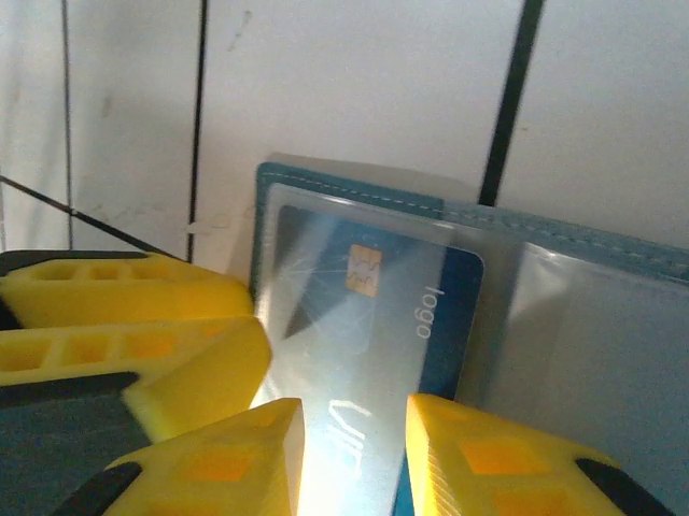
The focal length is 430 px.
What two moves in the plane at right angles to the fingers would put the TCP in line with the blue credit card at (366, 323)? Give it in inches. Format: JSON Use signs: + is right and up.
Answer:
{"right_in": 0.1, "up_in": 0.6}
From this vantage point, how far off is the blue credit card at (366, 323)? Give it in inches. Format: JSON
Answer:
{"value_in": 3.9}
